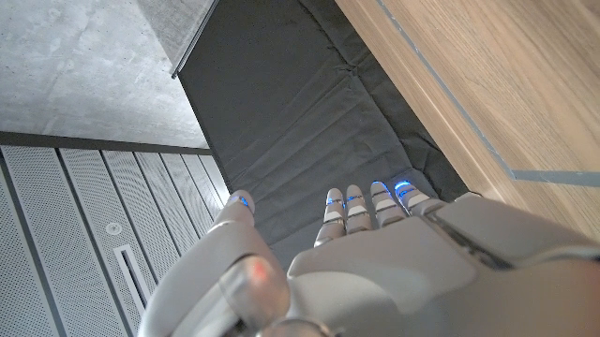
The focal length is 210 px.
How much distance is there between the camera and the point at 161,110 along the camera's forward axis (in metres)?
1.501

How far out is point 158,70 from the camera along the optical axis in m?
1.248

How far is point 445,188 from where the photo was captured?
0.664 metres

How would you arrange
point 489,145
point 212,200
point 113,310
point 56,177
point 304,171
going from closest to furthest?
point 489,145 → point 304,171 → point 113,310 → point 56,177 → point 212,200

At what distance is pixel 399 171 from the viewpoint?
72.2cm

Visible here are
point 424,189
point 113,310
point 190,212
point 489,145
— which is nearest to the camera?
point 489,145

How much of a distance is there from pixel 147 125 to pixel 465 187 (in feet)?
6.254

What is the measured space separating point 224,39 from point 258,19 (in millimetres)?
229

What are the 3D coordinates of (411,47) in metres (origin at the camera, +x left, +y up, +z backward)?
(-0.214, 0.236, -0.405)

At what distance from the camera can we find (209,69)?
3.754 feet

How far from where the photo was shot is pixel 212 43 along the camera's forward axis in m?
1.130

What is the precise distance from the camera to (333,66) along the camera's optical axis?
2.665ft

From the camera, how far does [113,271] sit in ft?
3.629

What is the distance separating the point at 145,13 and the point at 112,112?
0.643m

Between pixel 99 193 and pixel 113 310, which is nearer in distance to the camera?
pixel 113 310

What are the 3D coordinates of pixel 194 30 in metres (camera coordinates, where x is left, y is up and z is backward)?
(0.600, 0.770, -1.171)

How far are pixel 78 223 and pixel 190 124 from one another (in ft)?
3.188

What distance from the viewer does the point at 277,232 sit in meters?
0.948

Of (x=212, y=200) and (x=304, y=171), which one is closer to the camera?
(x=304, y=171)

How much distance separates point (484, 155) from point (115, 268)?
160.6 cm

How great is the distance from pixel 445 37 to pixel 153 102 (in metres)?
1.659

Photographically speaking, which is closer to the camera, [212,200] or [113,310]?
[113,310]

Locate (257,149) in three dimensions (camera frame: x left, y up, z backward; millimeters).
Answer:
(210, 131, -997)
